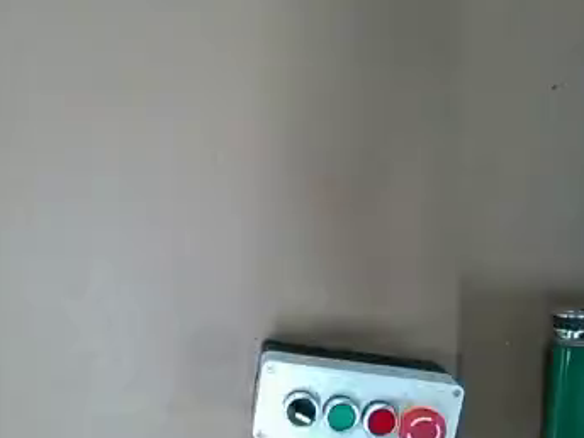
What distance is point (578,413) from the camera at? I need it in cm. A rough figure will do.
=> 56
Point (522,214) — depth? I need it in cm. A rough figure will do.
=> 61
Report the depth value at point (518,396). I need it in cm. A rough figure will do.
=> 62
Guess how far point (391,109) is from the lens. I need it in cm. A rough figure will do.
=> 59
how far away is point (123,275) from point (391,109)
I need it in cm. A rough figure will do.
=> 28
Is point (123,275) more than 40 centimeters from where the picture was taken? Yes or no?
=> yes
